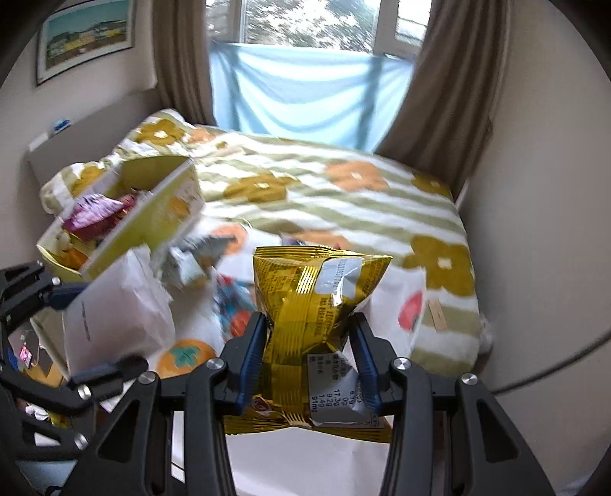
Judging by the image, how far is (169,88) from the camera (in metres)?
1.100

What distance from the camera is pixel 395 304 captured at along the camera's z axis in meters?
0.349

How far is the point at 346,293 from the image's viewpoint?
4.08 inches

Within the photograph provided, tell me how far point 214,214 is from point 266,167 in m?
0.374

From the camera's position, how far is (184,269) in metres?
0.280

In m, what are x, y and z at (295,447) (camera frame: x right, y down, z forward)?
(-0.011, 0.217, 0.208)

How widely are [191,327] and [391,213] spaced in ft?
2.465

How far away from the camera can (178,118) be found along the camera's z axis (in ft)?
3.750

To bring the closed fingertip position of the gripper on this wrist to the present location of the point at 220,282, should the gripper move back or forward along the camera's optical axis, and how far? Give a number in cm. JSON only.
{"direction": "forward", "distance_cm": 14.1}

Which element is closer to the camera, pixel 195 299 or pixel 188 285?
pixel 188 285

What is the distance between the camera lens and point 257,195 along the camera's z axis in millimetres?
813

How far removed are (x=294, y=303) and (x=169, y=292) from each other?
12.37 inches

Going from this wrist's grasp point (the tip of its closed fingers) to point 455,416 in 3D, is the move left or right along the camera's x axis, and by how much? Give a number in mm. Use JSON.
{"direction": "right", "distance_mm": 49}

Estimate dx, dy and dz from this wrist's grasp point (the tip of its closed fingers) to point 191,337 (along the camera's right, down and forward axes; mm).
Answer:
(-161, 72, 158)

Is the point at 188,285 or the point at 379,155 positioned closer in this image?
the point at 188,285

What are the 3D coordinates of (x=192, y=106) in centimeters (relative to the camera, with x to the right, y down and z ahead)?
(-77.3, -104.7, 120.9)

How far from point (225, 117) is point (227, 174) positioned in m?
0.849

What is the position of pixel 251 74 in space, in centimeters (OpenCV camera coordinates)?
(-35.6, -121.2, 114.7)

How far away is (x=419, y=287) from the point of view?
347 mm

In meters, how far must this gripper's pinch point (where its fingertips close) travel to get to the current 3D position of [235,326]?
0.142

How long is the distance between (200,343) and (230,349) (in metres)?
0.245

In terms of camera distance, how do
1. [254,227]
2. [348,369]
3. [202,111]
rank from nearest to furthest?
[348,369] → [254,227] → [202,111]

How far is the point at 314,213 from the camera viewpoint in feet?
2.528

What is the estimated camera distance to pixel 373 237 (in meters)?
0.716

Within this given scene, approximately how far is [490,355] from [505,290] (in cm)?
23.3

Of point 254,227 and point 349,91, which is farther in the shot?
point 349,91

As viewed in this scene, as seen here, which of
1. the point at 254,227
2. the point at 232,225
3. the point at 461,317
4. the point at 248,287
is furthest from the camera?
the point at 254,227
